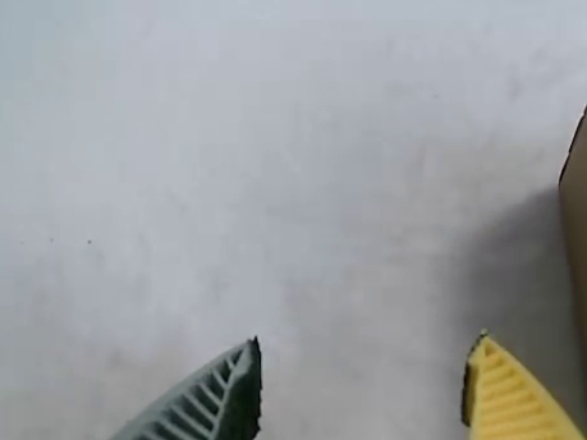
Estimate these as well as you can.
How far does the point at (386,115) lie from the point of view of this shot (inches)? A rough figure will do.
9 inches.
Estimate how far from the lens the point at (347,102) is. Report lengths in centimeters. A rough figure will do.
24 centimeters.
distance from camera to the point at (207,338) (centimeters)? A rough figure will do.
19 centimeters.
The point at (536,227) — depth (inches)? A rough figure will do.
8 inches.
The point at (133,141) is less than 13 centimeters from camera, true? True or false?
False.
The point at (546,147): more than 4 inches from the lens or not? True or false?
True.
